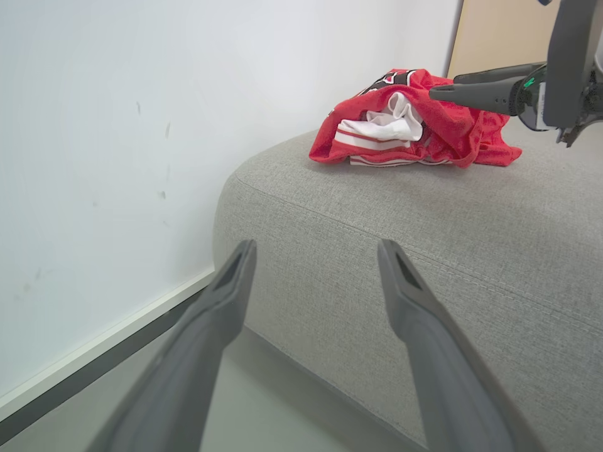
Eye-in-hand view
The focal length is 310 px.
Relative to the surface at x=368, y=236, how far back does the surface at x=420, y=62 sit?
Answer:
765 mm
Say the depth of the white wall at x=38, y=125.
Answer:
331 mm
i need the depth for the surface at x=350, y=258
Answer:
293 mm
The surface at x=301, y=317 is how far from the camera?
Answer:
346 mm
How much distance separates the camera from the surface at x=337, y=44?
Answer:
674 mm
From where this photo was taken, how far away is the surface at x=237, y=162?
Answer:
571 mm
